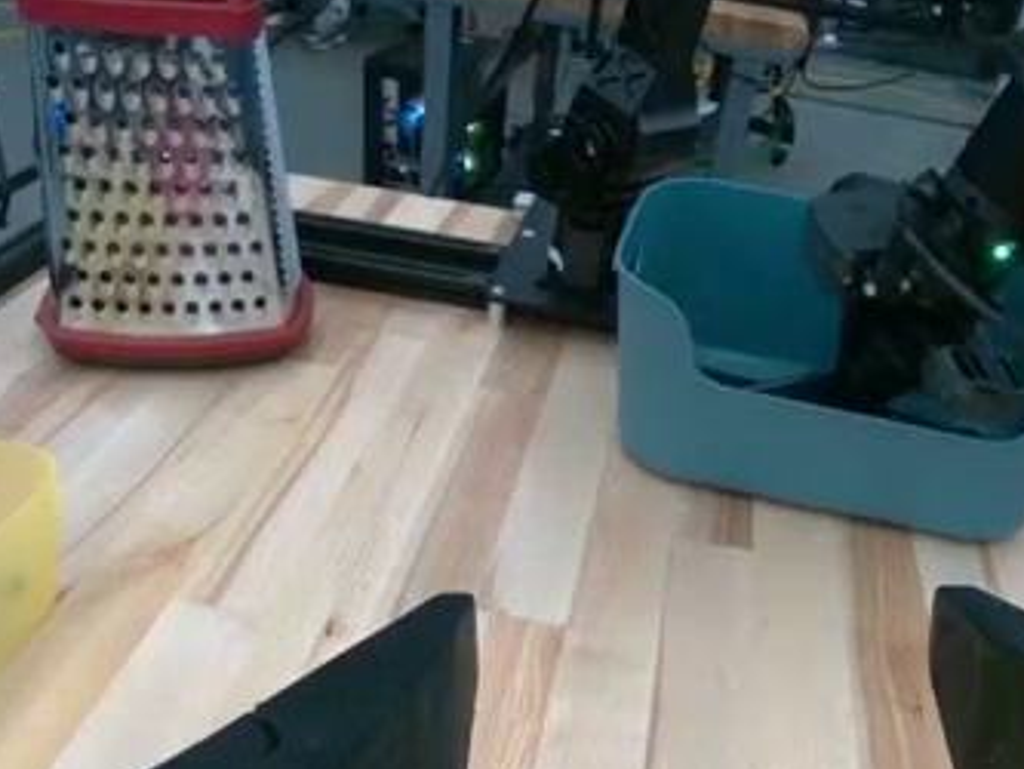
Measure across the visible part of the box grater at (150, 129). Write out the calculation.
True size: about 11.9 cm
Opposite edges: (41, 138), (274, 121)
Size in the image = sqrt((274 - 41)^2 + (138 - 121)^2) = 234 px
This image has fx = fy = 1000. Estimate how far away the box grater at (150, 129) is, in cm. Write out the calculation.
Depth = focal length * true size / size in the image = 1000 * 11.9 / 234 = 50.9 cm
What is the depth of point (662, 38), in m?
0.614
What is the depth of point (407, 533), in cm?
50.7
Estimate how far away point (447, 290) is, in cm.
71.4
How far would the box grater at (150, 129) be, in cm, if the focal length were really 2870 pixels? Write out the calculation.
Depth = focal length * true size / size in the image = 2870 * 11.9 / 234 = 146.0 cm
